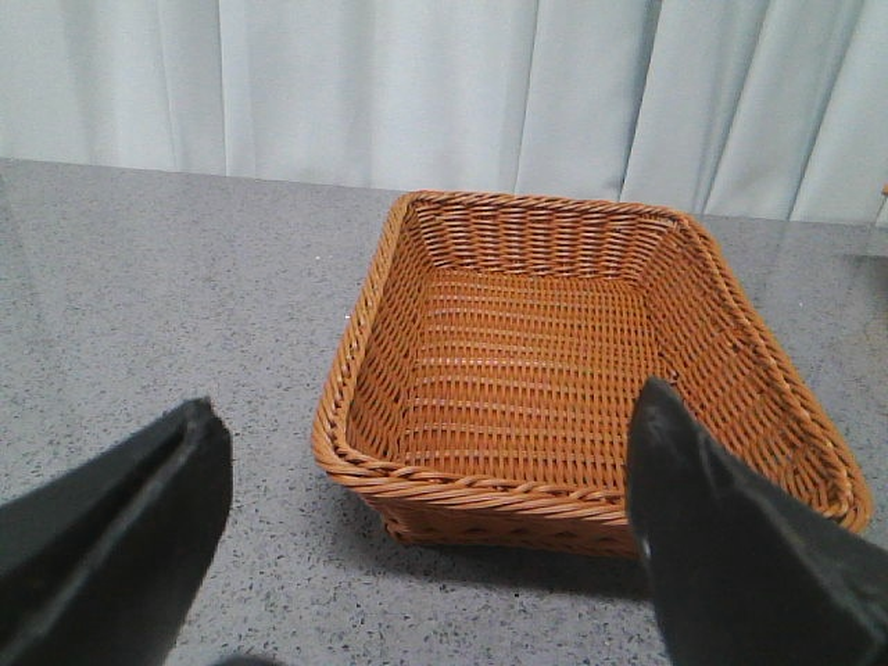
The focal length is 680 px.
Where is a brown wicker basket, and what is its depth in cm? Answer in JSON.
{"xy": [514, 322], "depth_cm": 50.6}
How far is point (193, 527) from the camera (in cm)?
9.4
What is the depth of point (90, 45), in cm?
68.3
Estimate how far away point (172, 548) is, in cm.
8.8
